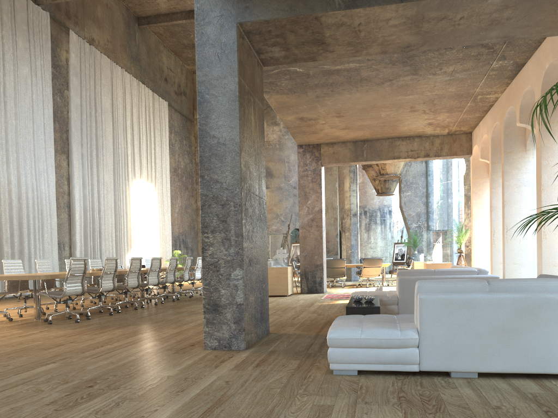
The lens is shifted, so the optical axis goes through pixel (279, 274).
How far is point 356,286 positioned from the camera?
15.4 metres

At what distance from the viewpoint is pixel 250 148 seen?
204 inches

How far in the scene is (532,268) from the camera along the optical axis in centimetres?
876

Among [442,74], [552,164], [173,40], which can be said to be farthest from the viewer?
[173,40]

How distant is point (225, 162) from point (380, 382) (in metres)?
2.66

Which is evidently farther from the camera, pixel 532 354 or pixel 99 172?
pixel 99 172

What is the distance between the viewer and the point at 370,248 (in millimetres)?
25271

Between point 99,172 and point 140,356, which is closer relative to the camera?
point 140,356

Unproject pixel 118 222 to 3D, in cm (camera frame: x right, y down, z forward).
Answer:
(-618, -196, 1845)

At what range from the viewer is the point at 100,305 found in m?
8.54

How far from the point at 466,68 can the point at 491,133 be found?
8.31ft

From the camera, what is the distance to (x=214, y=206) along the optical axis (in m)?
4.85

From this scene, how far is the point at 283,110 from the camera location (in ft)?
30.9

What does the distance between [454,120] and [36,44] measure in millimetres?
12146

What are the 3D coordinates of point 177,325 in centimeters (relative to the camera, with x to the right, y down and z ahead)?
(-146, 74, 688)

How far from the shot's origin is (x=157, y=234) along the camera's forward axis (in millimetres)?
21875

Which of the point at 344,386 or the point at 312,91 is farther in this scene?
the point at 312,91

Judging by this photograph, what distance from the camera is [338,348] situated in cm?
371

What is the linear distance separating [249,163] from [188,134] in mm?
22643

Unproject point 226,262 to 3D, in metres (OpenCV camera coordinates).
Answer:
(-0.53, -0.11, 4.85)

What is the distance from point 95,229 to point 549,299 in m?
16.0

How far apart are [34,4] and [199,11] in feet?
41.1

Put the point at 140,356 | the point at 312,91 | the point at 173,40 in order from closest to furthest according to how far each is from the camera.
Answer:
1. the point at 140,356
2. the point at 312,91
3. the point at 173,40
